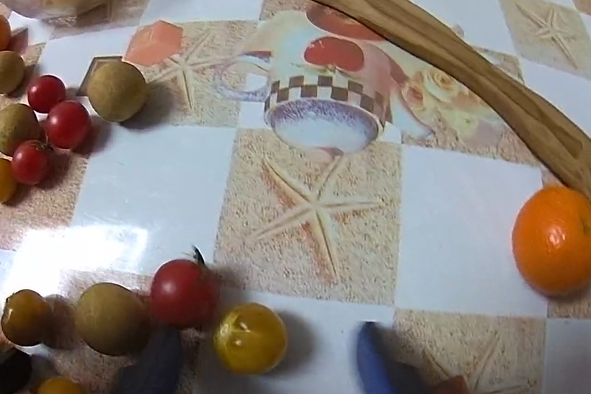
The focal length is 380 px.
1. If someone meant to list the yellow cherry tomato at x=251, y=335 and the orange at x=557, y=234 from left to right but mistakenly went right to left, which would they name first, the yellow cherry tomato at x=251, y=335 or the orange at x=557, y=234?
The orange.
2. From which side should air be blown at the orange at x=557, y=234 to move it away from the photo's middle, left or right?
Left.
3. If y grows downward from the top of the photo, does the yellow cherry tomato at x=251, y=335 have a bigger y than the orange at x=557, y=234?
Yes.
